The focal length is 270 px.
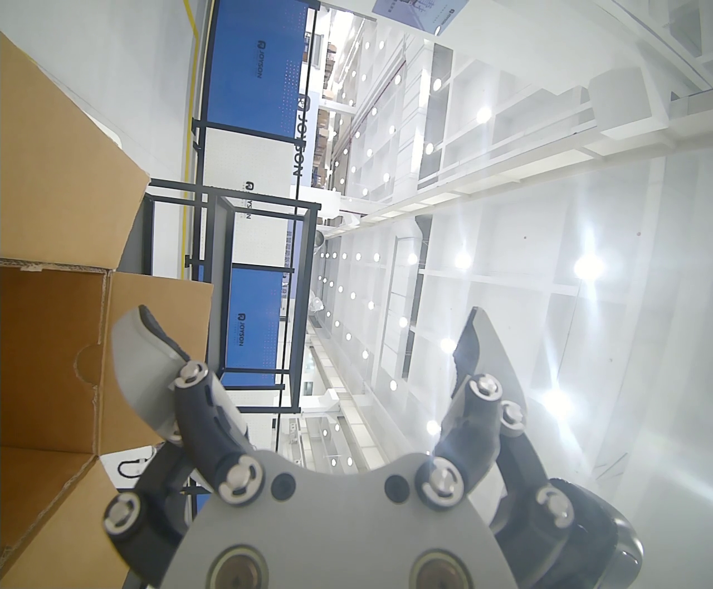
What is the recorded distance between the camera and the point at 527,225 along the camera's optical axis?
3.889 m

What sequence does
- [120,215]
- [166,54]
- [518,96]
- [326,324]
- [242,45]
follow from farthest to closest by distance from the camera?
[326,324], [518,96], [242,45], [166,54], [120,215]

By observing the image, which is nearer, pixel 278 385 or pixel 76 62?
pixel 76 62

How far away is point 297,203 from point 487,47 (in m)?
3.435

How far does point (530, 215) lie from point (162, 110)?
4.635 m

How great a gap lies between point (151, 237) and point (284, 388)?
2525mm

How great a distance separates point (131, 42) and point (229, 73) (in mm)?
1414

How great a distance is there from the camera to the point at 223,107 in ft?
8.599

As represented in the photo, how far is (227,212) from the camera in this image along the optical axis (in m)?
1.087

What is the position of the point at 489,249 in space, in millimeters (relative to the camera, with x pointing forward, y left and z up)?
(4295, -2425, 825)

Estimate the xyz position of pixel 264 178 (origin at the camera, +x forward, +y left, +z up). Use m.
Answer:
(2.899, 0.832, 1.330)

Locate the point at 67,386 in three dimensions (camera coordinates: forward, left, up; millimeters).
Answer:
(269, 297, -94)

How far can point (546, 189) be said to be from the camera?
12.245 feet

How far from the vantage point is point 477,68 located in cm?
376.0

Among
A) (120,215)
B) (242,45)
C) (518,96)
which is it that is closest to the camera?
(120,215)

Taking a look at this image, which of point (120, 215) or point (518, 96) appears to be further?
point (518, 96)

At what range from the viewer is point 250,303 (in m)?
3.048

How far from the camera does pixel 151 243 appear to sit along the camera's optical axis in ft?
3.793

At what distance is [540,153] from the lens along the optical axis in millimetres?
3560

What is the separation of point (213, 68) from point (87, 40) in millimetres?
1834

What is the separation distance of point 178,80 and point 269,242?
5.199 ft

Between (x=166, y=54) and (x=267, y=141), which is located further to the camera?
(x=267, y=141)

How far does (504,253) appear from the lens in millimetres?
4098
